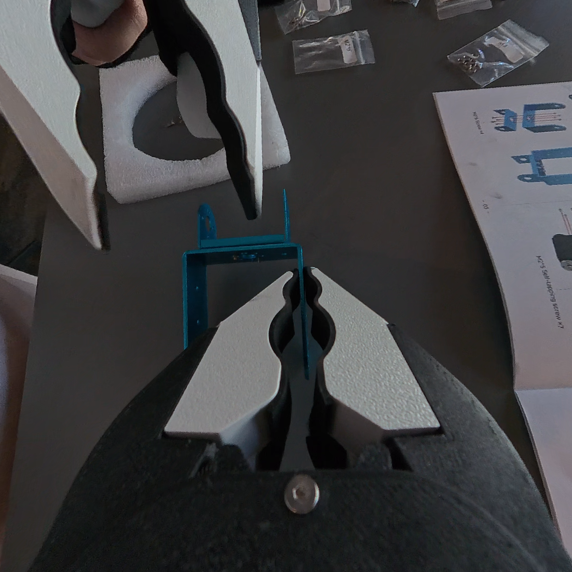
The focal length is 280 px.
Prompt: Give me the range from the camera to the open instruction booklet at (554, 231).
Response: 0.148 m

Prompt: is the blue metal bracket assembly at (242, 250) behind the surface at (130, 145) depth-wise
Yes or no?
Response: no

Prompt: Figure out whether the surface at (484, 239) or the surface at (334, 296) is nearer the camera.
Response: the surface at (334, 296)

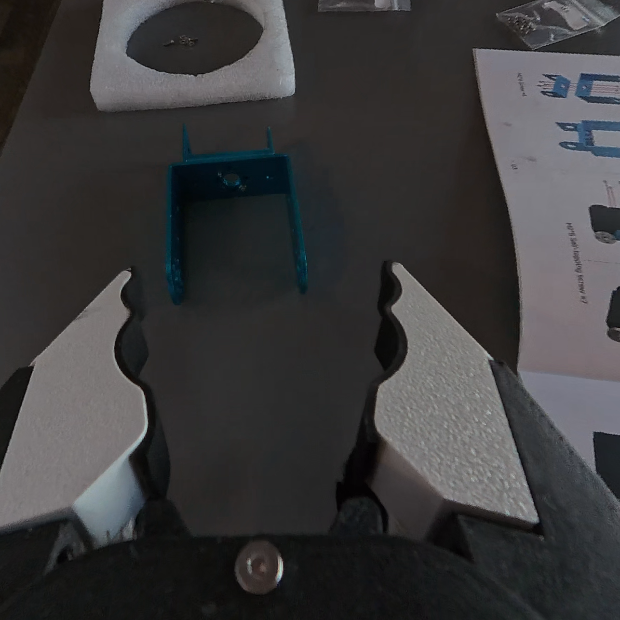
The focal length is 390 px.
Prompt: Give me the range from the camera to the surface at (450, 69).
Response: 0.242 m

